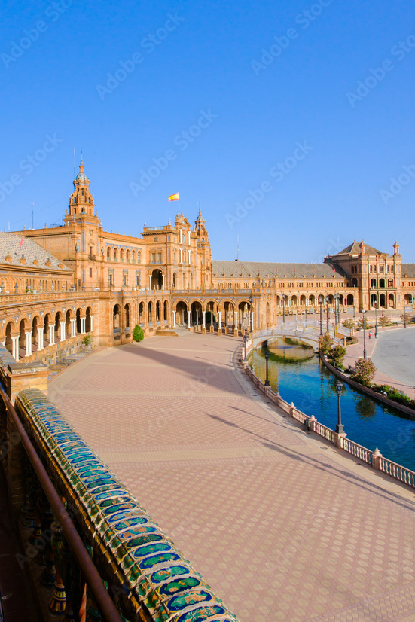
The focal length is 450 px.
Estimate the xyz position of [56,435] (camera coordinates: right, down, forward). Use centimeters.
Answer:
(-181, 150, 538)

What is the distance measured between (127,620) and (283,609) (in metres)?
7.15

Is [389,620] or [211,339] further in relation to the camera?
[211,339]

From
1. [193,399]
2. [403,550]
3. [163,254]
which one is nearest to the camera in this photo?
[403,550]

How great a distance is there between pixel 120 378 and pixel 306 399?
14.1 m

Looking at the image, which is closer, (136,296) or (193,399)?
(193,399)

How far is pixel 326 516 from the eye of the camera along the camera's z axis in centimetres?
1223

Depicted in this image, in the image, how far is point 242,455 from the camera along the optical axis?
16.9m

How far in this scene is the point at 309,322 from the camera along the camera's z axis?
77.4m

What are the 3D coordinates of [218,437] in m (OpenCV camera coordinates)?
(0.45, 5.36, 18.81)

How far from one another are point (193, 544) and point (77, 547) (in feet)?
29.0

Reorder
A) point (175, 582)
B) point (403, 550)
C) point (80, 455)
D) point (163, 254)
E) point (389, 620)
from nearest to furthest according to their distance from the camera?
point (175, 582), point (80, 455), point (389, 620), point (403, 550), point (163, 254)

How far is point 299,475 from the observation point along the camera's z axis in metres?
15.2

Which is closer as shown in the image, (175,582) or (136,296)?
(175,582)

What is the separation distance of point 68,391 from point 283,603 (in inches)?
787

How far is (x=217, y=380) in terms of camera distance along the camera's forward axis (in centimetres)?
3162

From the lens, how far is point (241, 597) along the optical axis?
29.6ft

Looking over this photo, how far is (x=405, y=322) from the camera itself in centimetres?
7798

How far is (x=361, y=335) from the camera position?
67.7 meters

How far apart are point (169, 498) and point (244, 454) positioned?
4.66m

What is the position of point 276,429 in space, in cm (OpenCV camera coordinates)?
(318, 550, 2063)

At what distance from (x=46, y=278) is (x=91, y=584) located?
144ft

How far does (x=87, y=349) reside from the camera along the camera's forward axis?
4144 cm
